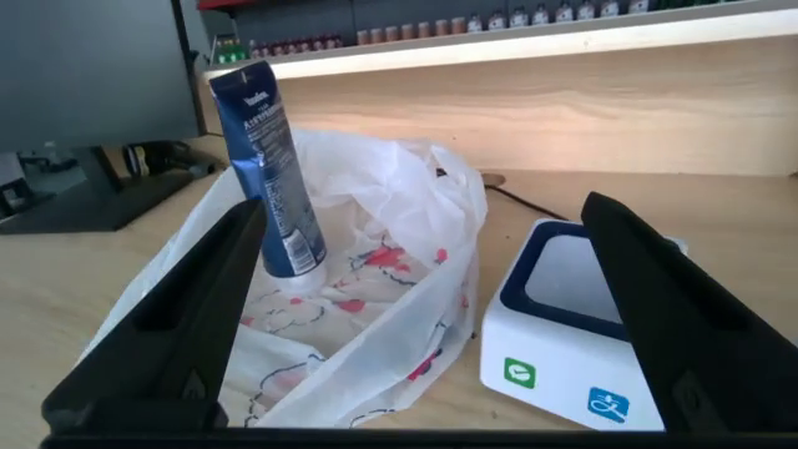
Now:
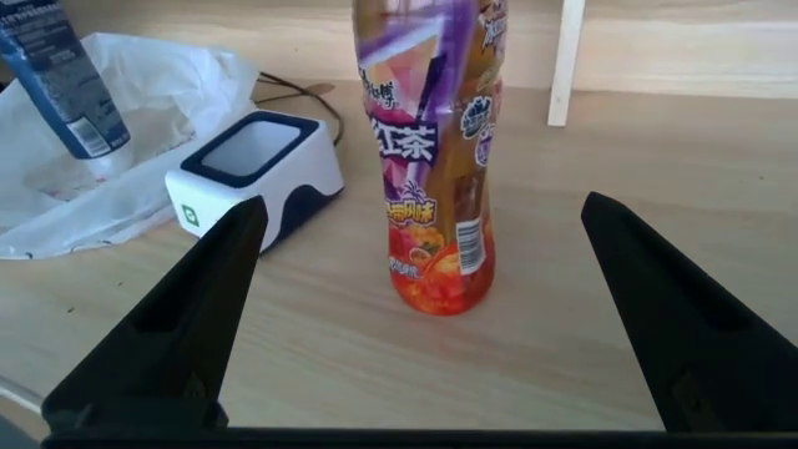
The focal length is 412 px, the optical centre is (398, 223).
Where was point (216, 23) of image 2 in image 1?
[359, 111]
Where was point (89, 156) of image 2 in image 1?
[293, 274]
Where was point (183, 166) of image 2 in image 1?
[507, 303]
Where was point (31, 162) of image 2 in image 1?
hidden
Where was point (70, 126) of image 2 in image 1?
[285, 241]
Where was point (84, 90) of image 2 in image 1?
[295, 195]
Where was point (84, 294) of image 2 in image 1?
out of view
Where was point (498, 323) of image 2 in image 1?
out of view
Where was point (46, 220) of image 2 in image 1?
[317, 382]
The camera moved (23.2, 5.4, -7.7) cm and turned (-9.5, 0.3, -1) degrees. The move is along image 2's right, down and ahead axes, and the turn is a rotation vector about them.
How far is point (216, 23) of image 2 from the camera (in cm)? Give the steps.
Same point in image 1: (359, 111)
Lens distortion: small
Corrected for the turn = (359, 111) rotated by (9.5, -0.3, 1) degrees = (357, 33)
Disparity in x = 357 - 216 = 141 px
Pixels from centre = 357 - 398 = -41 px
Depth = (focal length * move right - pixels from centre * move ahead) / disparity = (412 * 23.2 - (-41) * (-7.7)) / 141 = (9558.4 - 315.7) / 141 = 9242.7 / 141 = 65.6 cm
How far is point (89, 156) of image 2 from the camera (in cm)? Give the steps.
Same point in image 1: (293, 274)
Lens distortion: small
Corrected for the turn = (293, 274) rotated by (9.5, -0.3, 1) degrees = (291, 204)
Disparity in x = 291 - 89 = 202 px
Pixels from centre = 291 - 398 = -107 px
Depth = (focal length * move right - pixels from centre * move ahead) / disparity = (412 * 23.2 - (-107) * (-7.7)) / 202 = (9558.4 - 823.9) / 202 = 8734.5 / 202 = 43.2 cm
